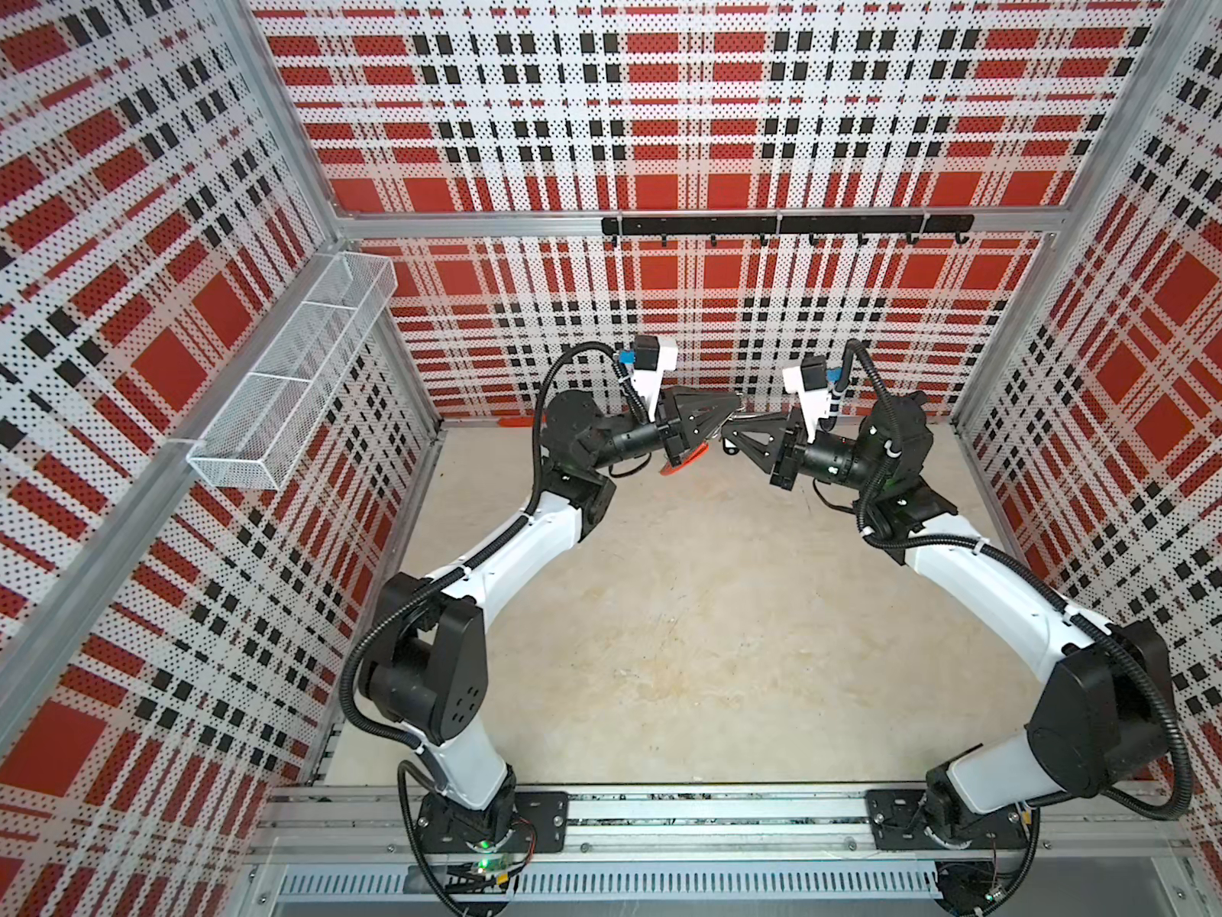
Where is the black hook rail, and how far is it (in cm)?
(860, 225), 91.7 cm
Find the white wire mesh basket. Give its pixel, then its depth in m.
(259, 435), 0.703 m
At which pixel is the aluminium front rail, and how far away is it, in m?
(767, 847), 0.738 m
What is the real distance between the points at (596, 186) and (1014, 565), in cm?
79.6
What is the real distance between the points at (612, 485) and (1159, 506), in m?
0.750
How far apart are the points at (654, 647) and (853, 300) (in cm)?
74.3
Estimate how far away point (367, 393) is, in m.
1.054
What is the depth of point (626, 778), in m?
0.786
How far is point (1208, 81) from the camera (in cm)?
70.4
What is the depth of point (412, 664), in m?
0.482
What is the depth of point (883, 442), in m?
0.586
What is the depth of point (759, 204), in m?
0.923
